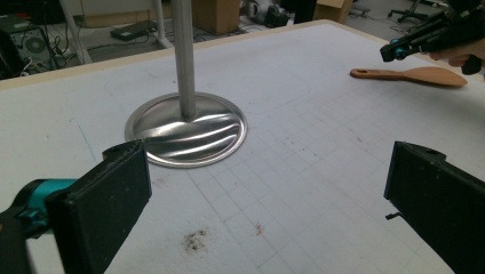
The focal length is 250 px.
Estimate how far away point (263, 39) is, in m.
0.566
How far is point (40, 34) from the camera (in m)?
1.290
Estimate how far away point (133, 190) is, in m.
0.077
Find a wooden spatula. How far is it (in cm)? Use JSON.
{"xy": [412, 74], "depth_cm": 47.3}
